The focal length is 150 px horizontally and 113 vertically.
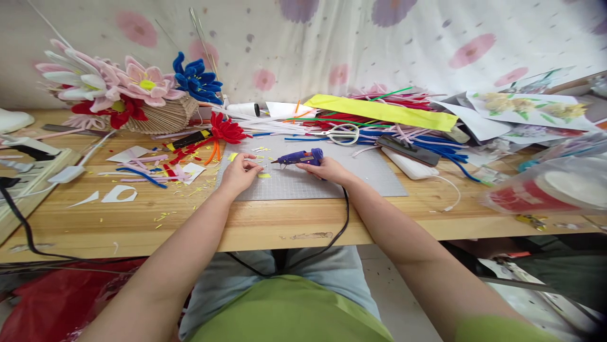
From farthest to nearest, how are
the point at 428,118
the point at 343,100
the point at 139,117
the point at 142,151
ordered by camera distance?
the point at 343,100, the point at 428,118, the point at 142,151, the point at 139,117

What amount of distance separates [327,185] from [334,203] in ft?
0.185

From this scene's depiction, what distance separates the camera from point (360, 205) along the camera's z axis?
0.307 metres

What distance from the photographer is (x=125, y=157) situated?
0.330 m

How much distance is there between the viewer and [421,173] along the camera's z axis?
1.399 ft

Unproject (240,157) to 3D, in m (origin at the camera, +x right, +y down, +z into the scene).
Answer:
(-0.134, -0.039, 0.303)

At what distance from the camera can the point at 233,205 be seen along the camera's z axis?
0.304 m

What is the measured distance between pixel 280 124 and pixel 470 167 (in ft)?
1.915

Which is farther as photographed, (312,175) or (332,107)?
(332,107)

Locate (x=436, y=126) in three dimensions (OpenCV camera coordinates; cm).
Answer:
(35.3, -16.1, 46.8)

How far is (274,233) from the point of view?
28.2 cm

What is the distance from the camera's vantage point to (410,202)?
0.392 meters

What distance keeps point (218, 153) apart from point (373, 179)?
422 mm

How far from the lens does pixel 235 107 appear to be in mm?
459

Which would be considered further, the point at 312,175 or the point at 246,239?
the point at 312,175

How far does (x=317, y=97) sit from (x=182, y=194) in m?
0.564

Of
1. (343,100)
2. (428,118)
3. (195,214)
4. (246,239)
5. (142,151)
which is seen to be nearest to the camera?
(195,214)

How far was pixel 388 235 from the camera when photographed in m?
0.270

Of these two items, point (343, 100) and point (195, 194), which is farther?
point (343, 100)

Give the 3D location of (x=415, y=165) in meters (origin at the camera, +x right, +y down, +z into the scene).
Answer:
(0.282, -0.020, 0.437)

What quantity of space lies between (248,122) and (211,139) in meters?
0.137

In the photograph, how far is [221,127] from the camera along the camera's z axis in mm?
363

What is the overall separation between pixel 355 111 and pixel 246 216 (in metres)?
0.505
